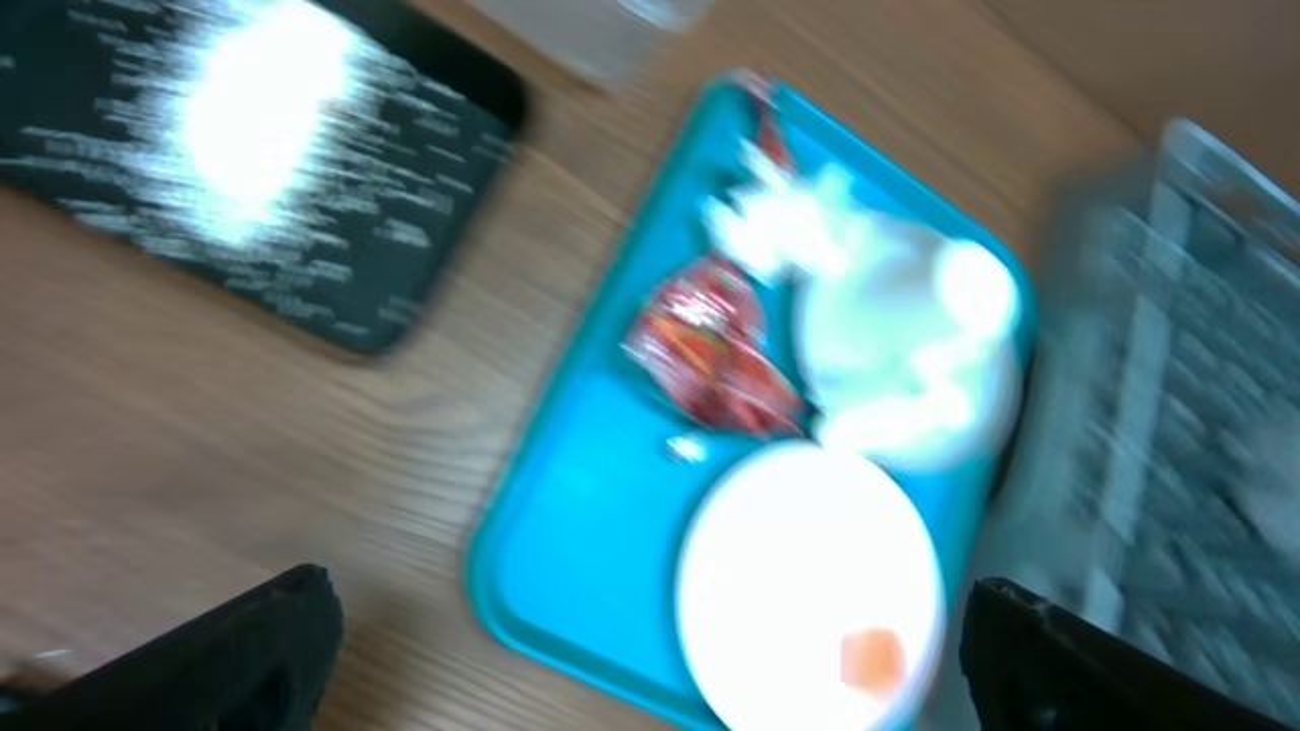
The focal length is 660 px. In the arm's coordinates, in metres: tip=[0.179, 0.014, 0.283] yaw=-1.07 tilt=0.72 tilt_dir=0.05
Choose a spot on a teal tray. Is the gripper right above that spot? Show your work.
Teal tray: pixel (583, 524)
Going straight down, the gripper lands at: (460, 514)
Gap right in the image ≈ 0.070 m
Gap up in the image ≈ -0.007 m
Image right, in the arm's axes = (cos(yaw), sin(yaw)) = (cos(-1.07), sin(-1.07)) = (0.480, -0.877)
Image up, in the arm's axes = (-sin(yaw), cos(yaw)) = (0.877, 0.480)
Move = gap right × image right + gap up × image up = 0.070 × (0.480, -0.877) + (-0.007) × (0.877, 0.480) = (0.027, -0.065) m
Goal = tip + move = (0.179, 0.014) + (0.027, -0.065) = (0.206, -0.051) m
Length of the move = √(0.027² + (-0.065)²) = 0.070 m
Lined up (within 0.02 m)? 0.070 ≥ 0.02, so no
